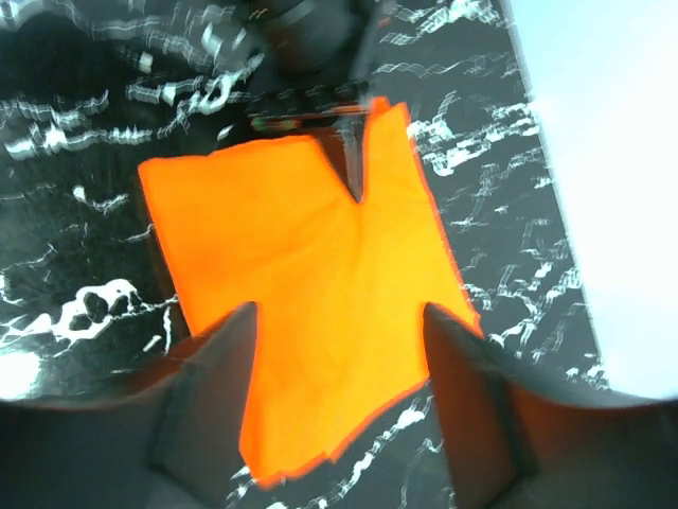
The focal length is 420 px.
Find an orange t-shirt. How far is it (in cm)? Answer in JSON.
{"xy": [260, 225], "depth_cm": 25.0}
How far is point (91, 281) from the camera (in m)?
0.22
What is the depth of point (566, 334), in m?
0.52
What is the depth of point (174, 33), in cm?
26.1
